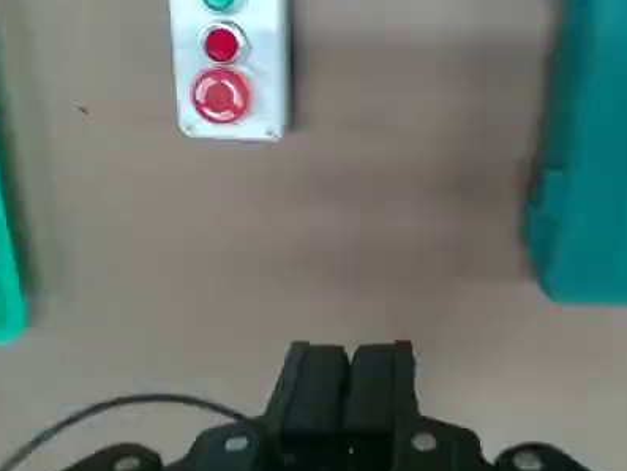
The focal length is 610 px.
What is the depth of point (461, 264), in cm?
54.6
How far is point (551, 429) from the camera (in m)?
0.619
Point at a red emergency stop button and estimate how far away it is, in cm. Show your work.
Location: (218, 95)
Edge pixels: (191, 95), (251, 95)
Size in the image = 251 - 191 = 60 px
True size ~ 3.9 cm
Depth = focal length * true size / size in the image = 610 * 3.9 / 60 = 39.6 cm
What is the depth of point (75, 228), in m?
0.537
